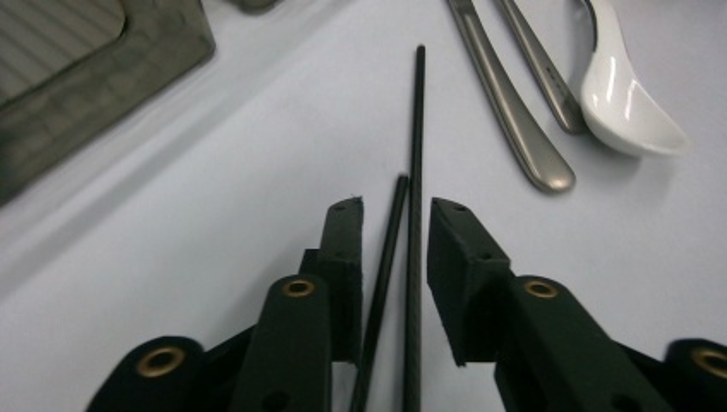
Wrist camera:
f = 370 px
estimated depth of the surface at 45,275:
13.0 cm
the surface at 688,297 / the surface at 45,275 distance:
23.7 cm
the surface at 698,323 distance from lens:
13.7 cm
